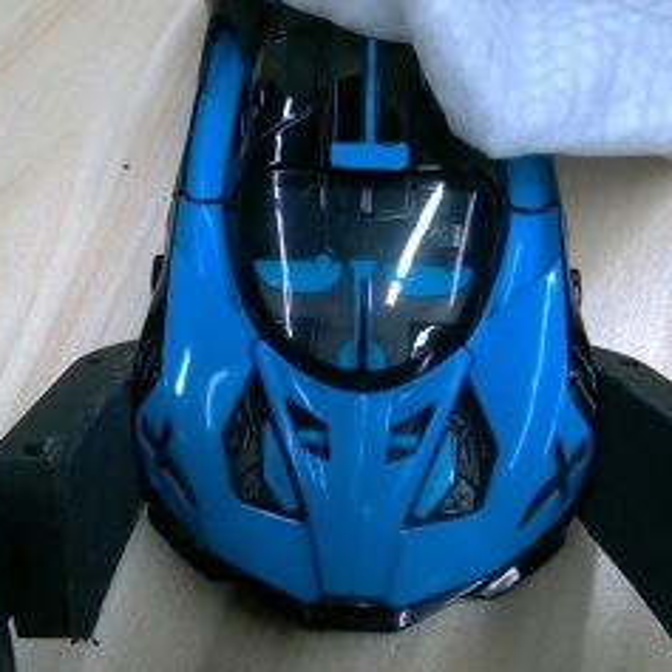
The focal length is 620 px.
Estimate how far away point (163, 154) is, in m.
0.137
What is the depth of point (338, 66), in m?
0.091
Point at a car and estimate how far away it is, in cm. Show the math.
Location: (361, 404)
Edges: (154, 282), (593, 382)
Size in pixels = √((593 − 154)² + (382 − 282)²) = 450 px
Physical size ≈ 6.2 cm
Depth = focal length × physical size / size in pixels = 620 × 6.2 / 450 = 8.5 cm
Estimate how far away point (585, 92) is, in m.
0.090
